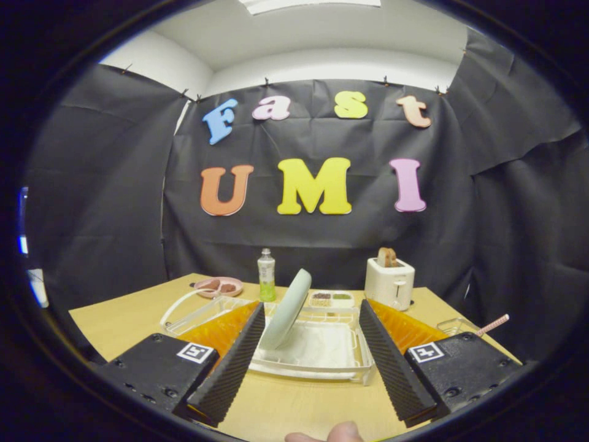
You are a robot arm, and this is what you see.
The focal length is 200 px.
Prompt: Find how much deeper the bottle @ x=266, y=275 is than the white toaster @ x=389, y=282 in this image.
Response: Close to 152 millimetres.

